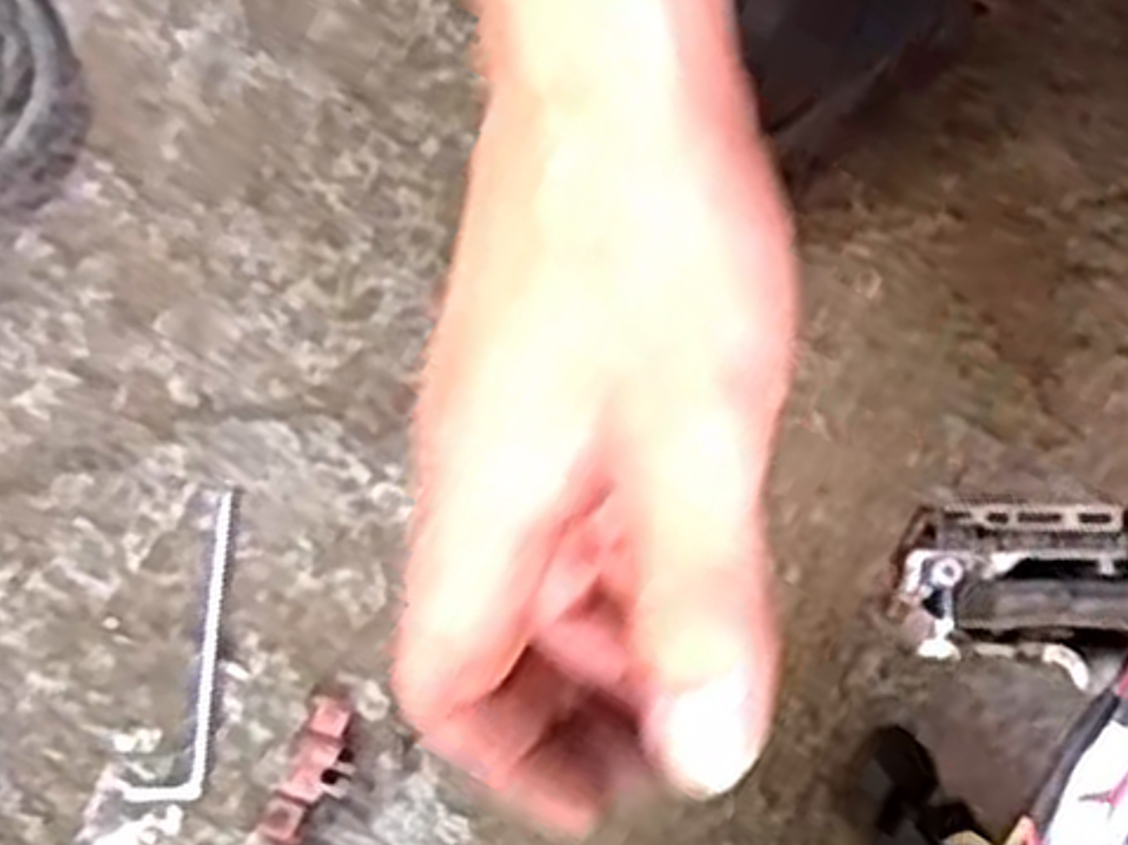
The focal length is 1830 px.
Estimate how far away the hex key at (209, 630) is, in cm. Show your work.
Endpoints: (237, 492), (132, 809)
True size ≈ 8.8 cm
Size in the image = √((237 − 132)² + (809 − 492)²) = 334 px
Depth = focal length × true size ÷ size in the image = 1830 × 8.8 ÷ 334 = 48.2 cm
